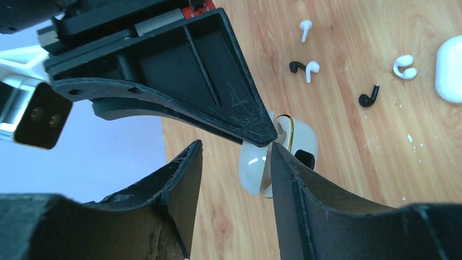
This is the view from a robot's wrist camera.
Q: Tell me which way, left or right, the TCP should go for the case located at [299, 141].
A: right
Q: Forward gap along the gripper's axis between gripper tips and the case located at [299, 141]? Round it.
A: approximately 1 cm
